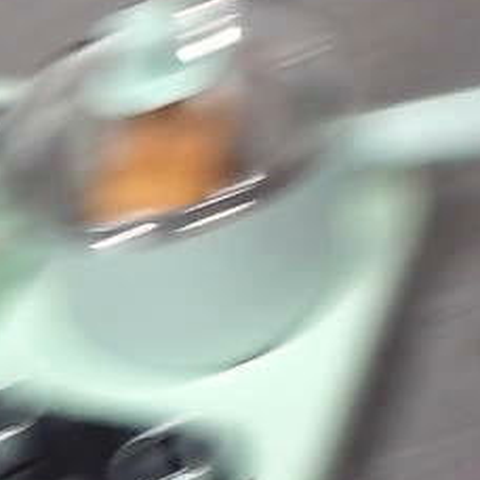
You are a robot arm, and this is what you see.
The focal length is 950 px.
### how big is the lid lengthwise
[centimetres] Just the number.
15.3

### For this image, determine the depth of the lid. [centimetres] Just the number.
40.5

